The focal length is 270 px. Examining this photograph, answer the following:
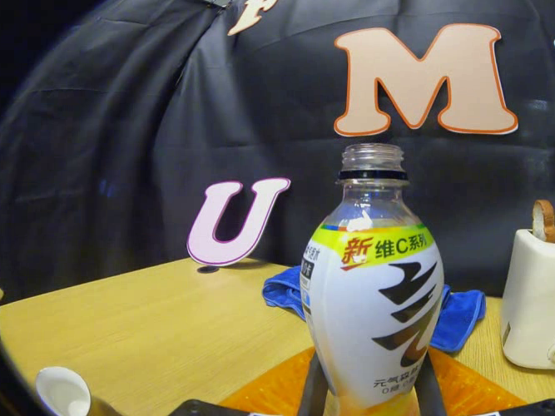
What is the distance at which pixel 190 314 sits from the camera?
0.396 meters

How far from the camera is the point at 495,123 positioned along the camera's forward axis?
0.348 metres

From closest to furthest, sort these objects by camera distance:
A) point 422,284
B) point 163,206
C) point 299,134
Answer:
point 422,284 < point 299,134 < point 163,206

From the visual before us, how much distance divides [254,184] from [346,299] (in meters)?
0.670

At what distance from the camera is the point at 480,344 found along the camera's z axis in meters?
0.228

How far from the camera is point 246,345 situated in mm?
302

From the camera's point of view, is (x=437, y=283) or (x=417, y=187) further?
(x=417, y=187)

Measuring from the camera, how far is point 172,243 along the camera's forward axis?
0.920 m

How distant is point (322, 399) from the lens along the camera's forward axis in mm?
87

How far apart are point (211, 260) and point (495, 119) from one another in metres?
0.756

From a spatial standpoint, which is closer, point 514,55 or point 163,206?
point 514,55

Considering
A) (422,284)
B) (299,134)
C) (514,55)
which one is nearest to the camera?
(422,284)

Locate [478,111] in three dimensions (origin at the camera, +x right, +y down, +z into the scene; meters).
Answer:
(0.355, -0.228, 0.368)

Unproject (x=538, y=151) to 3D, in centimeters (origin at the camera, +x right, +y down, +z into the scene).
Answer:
(44.4, -14.1, 29.3)

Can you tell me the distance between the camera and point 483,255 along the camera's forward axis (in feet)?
1.237

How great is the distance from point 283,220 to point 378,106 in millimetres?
381

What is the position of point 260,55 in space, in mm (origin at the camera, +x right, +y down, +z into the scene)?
(-105, -538, 717)

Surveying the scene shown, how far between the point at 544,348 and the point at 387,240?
0.266 meters

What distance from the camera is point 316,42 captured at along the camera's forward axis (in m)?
0.588

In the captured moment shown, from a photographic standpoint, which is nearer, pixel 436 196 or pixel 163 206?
pixel 436 196

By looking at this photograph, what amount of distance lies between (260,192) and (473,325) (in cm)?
59.1

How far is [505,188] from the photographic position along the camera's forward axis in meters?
0.346

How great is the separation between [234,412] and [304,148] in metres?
0.613
